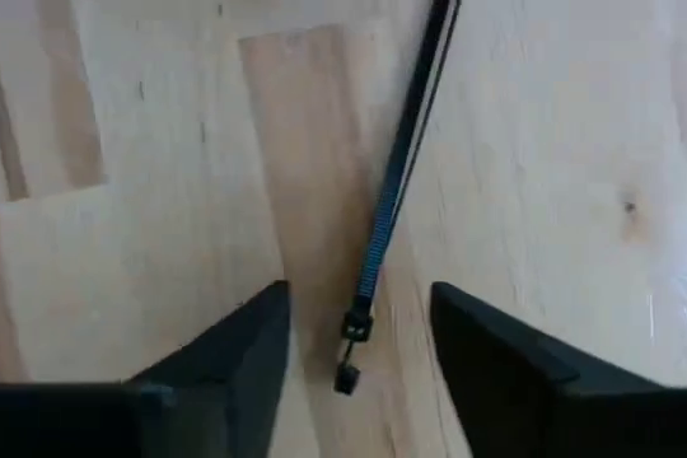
Prompt: How far am I from the strap at (356, 325), measured at the fingertips?
Response: 0.014 metres

